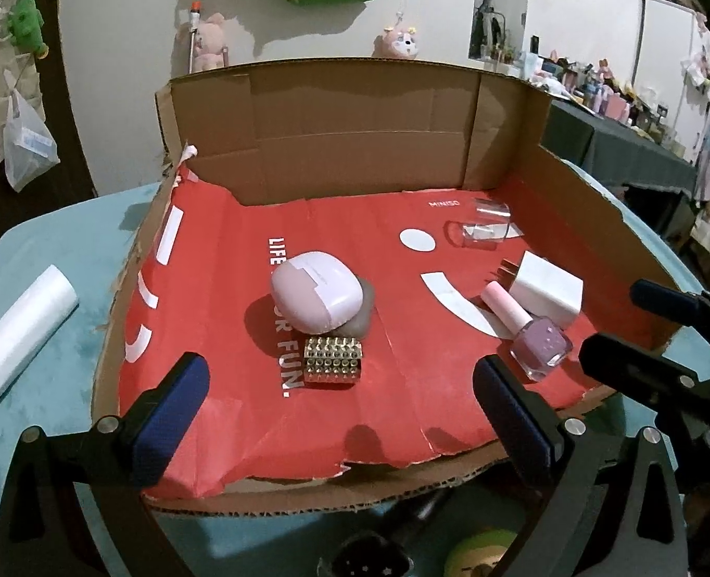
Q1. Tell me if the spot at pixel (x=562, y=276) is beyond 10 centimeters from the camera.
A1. yep

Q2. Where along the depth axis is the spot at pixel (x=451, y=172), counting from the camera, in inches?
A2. around 12.5 inches

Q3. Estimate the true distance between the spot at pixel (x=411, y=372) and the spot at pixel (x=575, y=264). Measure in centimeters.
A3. around 19.6 centimeters

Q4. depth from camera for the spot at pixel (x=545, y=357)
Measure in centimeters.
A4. around 17.2 centimeters

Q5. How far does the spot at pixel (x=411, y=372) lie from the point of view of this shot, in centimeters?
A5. around 18.3 centimeters

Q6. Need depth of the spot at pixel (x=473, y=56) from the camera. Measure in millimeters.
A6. around 1061 millimeters

